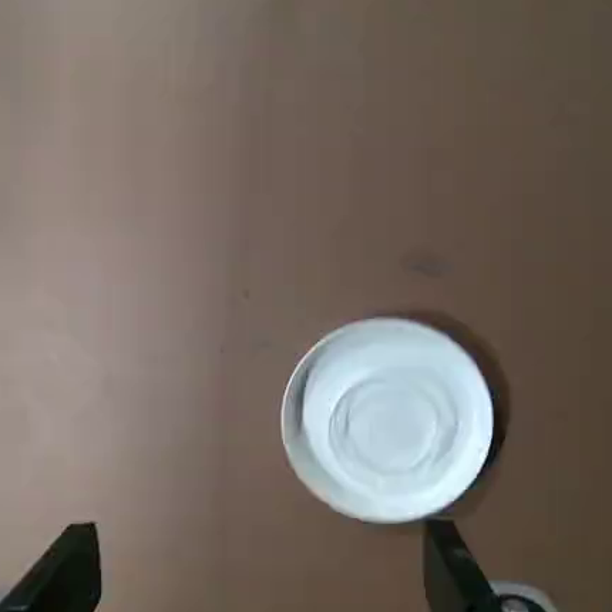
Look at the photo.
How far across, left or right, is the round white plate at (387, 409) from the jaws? Roughly 3.5 in right for the round white plate.
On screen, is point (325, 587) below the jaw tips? Yes.
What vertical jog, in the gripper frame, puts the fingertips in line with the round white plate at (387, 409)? It's 2.1 in down.
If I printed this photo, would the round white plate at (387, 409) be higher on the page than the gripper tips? Yes.
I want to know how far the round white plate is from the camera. Close to 19.7 in.
